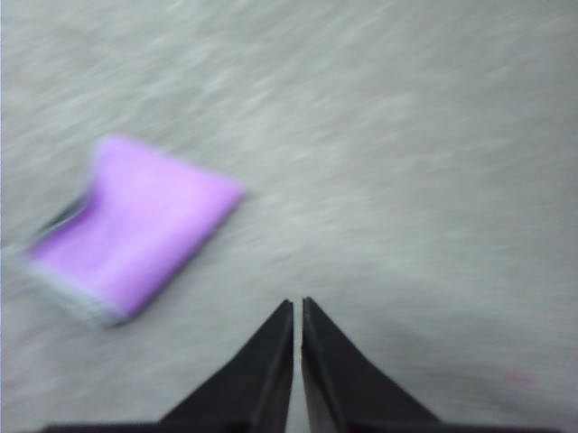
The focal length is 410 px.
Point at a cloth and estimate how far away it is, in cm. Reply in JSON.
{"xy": [135, 230], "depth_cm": 30.6}
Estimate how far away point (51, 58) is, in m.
0.517
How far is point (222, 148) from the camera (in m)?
0.363
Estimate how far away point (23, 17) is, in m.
0.613
